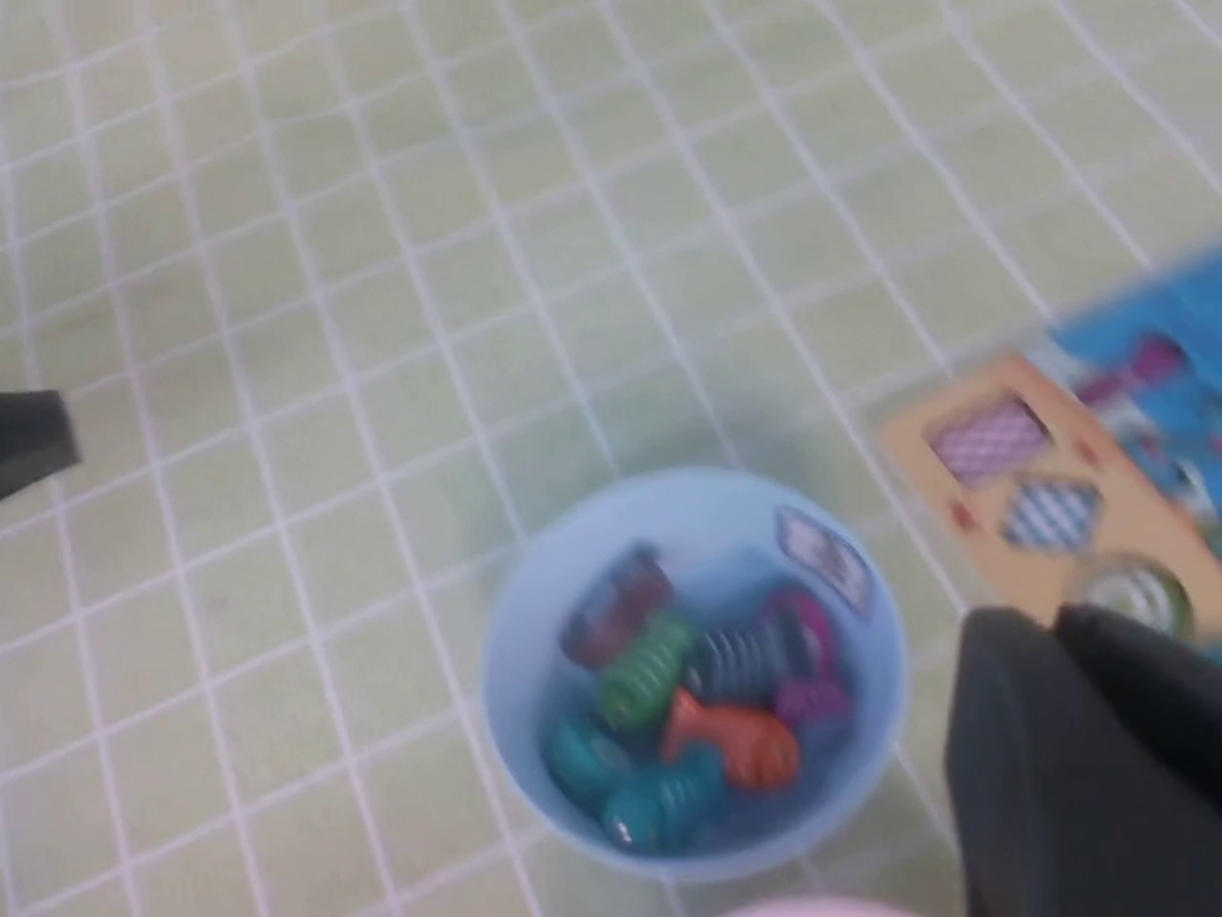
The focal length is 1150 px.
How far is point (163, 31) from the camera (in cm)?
59.7
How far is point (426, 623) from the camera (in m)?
0.408
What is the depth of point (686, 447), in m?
0.422
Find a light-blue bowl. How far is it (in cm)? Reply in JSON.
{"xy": [728, 530], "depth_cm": 36.9}
